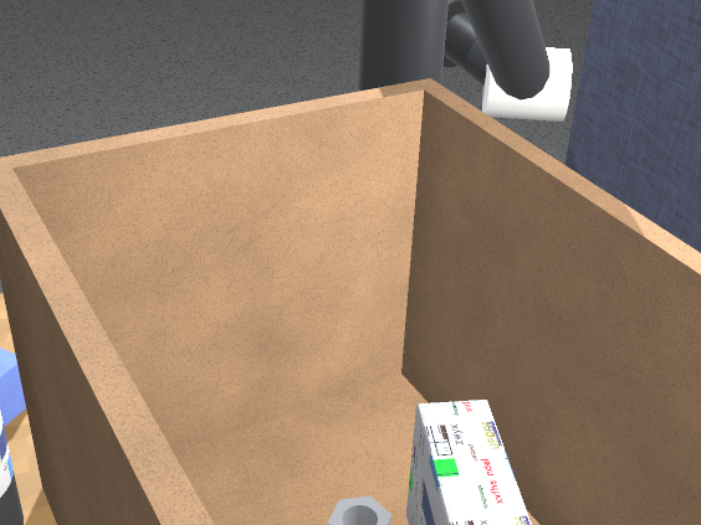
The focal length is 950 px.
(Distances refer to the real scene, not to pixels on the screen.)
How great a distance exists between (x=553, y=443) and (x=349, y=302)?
0.162m

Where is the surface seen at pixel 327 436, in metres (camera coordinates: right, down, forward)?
(-0.015, 0.113, 0.619)

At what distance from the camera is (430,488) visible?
48.6cm

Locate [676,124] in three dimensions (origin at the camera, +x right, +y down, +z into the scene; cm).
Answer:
(26.2, -11.1, 74.7)

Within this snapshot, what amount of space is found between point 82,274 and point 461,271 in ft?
0.712

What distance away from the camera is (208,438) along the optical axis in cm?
61.1

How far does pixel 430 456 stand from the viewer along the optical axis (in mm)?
484

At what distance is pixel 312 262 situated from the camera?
1.901 feet

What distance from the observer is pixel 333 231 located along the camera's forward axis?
57.5cm

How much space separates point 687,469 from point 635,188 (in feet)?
1.378

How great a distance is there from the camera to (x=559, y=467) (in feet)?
1.731

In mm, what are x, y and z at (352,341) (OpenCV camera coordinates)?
(1, 53, 632)

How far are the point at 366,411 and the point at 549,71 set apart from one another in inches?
16.63

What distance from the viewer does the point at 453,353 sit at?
0.602 m

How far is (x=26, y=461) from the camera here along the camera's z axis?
0.598m

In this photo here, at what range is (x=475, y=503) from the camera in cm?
45.7
